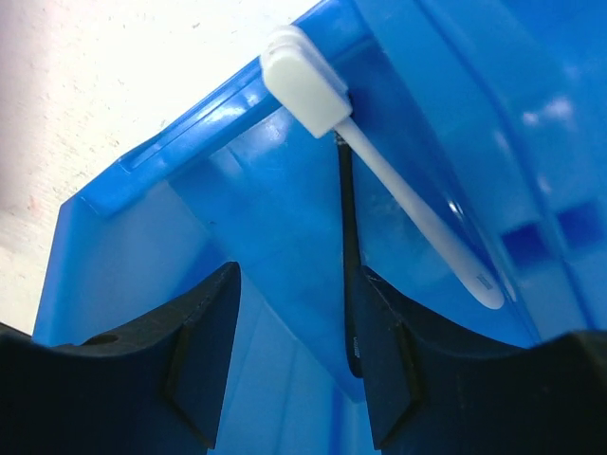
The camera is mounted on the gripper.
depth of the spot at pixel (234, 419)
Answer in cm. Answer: 17.5
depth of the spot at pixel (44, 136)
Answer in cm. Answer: 20.5
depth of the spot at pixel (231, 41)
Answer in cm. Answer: 16.9
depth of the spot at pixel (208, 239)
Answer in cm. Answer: 21.3
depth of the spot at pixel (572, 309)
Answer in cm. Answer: 8.2
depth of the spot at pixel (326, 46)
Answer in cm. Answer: 11.5
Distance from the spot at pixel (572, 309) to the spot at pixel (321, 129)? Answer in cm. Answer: 7.7
